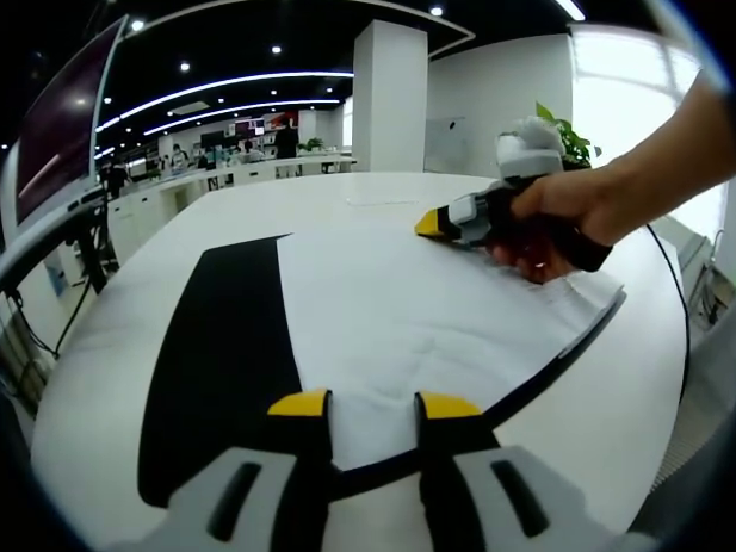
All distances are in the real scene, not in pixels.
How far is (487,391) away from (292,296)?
16.3 cm

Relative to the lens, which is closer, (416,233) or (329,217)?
(416,233)

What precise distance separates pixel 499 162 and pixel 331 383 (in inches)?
9.45

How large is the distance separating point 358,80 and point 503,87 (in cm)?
177.8

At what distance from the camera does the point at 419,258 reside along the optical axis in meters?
0.255

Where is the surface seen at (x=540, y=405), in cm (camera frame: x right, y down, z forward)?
(10.0, 7.5, 10.6)

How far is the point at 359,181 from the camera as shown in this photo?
0.779 metres

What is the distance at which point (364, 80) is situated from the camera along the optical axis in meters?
2.297

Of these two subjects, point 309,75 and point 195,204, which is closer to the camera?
point 195,204

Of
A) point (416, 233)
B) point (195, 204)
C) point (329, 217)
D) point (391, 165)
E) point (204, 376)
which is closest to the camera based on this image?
point (204, 376)

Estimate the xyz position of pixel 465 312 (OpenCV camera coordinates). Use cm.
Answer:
(7.2, 2.7, 17.5)

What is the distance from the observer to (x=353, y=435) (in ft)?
0.330

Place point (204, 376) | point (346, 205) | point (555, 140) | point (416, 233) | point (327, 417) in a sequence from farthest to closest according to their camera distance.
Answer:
point (346, 205), point (416, 233), point (555, 140), point (204, 376), point (327, 417)

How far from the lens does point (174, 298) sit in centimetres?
19.8

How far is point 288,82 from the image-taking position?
442.1 centimetres

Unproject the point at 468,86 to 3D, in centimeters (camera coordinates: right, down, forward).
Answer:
(133.5, -258.1, 248.3)

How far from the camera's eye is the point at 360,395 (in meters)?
0.122

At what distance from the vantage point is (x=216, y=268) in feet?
0.823

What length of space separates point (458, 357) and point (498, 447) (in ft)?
0.264

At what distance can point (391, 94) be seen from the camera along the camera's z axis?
2297 millimetres

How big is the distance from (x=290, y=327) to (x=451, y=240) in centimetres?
20.8

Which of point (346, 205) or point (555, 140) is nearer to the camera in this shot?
point (555, 140)

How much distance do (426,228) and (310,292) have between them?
0.155 meters
